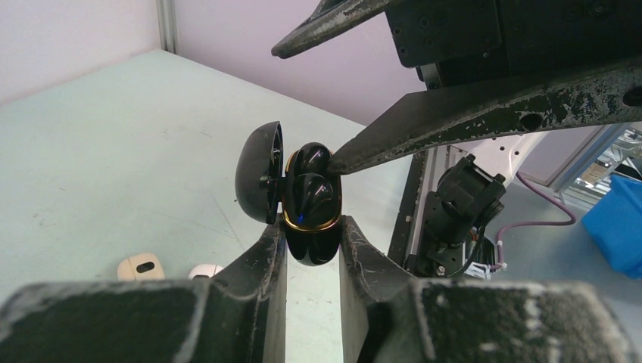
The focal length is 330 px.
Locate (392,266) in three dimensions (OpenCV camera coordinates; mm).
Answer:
(19, 23, 88)

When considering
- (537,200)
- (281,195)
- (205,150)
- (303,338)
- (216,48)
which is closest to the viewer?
(281,195)

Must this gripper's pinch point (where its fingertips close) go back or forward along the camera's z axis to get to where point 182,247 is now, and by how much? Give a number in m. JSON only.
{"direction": "forward", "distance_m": 0.284}

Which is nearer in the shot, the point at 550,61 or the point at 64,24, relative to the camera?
the point at 550,61

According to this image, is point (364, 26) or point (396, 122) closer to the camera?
point (396, 122)

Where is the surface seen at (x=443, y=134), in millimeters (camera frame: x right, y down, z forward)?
(47, -19, 126)

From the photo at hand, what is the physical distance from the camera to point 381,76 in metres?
0.746

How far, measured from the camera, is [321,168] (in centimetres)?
13.1

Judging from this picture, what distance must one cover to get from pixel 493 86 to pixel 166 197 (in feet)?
1.557

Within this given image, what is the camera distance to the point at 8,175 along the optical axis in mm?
459

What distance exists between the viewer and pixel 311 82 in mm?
810

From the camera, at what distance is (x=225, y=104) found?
2.339 ft

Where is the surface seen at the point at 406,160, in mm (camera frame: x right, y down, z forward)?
(179, -47, 706)

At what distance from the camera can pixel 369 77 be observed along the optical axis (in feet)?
2.483

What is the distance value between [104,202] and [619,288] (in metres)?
0.834

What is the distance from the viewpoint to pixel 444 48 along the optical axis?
153mm

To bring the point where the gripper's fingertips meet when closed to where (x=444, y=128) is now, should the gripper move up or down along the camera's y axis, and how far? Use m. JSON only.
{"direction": "up", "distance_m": 0.038}

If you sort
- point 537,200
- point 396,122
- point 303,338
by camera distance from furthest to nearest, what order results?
1. point 537,200
2. point 303,338
3. point 396,122

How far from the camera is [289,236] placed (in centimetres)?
12.2

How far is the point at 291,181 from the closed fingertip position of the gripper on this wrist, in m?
0.033

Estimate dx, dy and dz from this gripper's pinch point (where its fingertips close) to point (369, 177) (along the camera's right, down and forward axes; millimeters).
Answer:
(93, -27, 485)

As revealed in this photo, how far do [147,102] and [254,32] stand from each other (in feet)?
1.003

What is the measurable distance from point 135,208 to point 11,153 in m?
0.219

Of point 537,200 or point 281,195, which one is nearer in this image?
point 281,195

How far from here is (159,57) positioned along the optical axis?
0.810m

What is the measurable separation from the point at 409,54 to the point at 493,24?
1.60 inches

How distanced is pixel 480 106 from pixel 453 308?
4.40 inches
